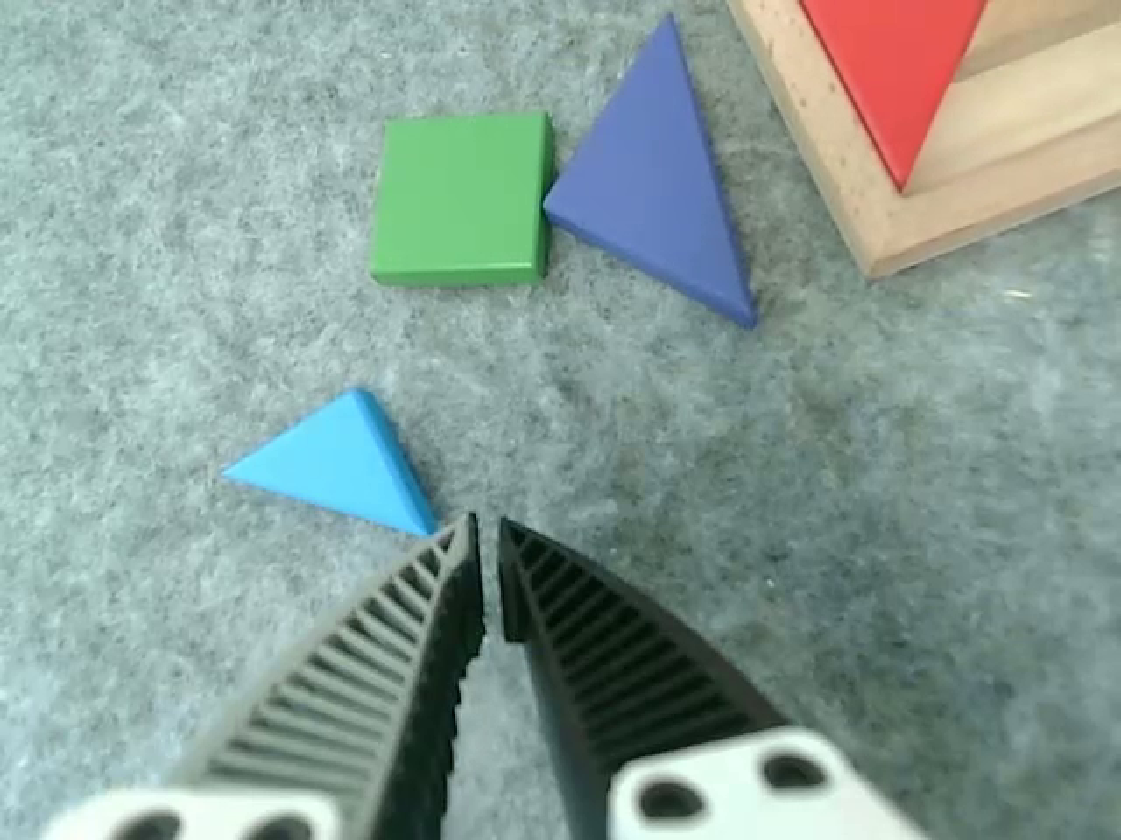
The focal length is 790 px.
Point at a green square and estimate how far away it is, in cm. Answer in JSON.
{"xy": [459, 196], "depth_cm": 16.1}
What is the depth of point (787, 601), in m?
0.138
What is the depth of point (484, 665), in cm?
14.5
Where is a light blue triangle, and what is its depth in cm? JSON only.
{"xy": [335, 462], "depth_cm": 15.0}
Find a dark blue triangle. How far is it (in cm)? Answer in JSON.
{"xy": [657, 175], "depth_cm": 15.5}
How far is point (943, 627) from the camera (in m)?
0.133
